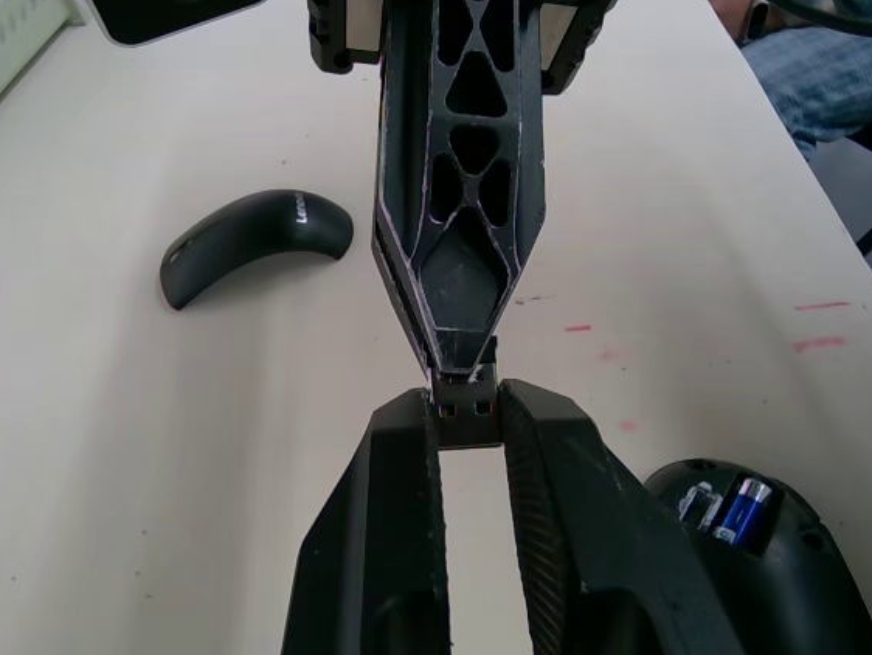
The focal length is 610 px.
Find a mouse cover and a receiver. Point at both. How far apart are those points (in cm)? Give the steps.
Mouse cover: pixel (255, 242), depth ≈ 32.9 cm
Receiver: pixel (466, 402), depth ≈ 10.1 cm
Gap in the image plane ≈ 11.3 cm
Depth gap = 32.9 - 10.1 = 22.8 cm
Distance = √(gap in the image plane² + depth gap²) = √(11.3² + 22.8²) = 25.4 cm
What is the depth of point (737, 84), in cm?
37.0
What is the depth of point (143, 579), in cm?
24.8
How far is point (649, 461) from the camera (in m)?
0.240
